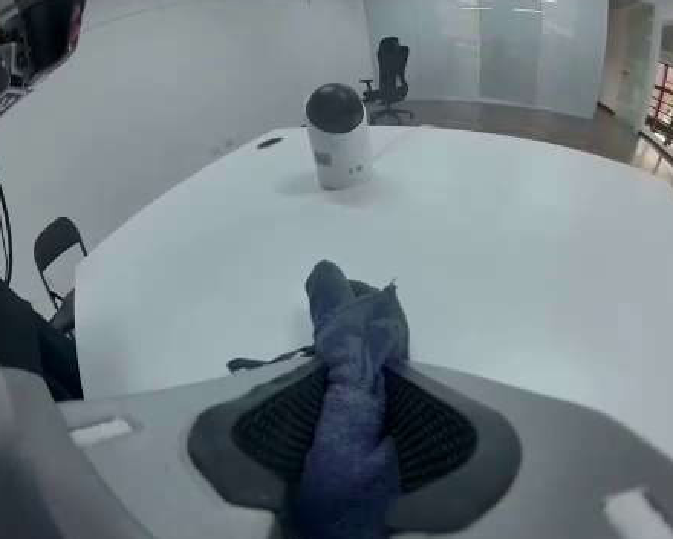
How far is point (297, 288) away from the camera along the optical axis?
0.556 ft

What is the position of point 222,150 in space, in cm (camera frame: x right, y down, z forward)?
(-135.6, -135.5, 238.3)

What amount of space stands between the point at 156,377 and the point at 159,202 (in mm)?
400

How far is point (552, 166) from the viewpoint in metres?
0.200

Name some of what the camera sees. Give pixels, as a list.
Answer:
- cloth (354, 398)

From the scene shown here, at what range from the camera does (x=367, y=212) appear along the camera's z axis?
0.694ft

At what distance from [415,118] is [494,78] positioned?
1.744m

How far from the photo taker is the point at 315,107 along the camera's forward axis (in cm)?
20.6

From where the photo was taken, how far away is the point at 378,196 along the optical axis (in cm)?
22.4

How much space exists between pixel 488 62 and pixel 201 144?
427.3 cm

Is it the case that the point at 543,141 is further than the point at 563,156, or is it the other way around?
the point at 543,141

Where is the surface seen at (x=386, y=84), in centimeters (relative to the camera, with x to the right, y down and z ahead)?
(55.9, -218.8, 222.8)

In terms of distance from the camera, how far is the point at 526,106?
2.466m

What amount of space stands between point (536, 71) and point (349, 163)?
4464mm

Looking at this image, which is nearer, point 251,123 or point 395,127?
point 395,127

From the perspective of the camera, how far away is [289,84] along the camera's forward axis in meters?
2.621

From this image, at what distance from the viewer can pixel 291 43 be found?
90.61 inches

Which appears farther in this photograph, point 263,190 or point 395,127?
point 395,127
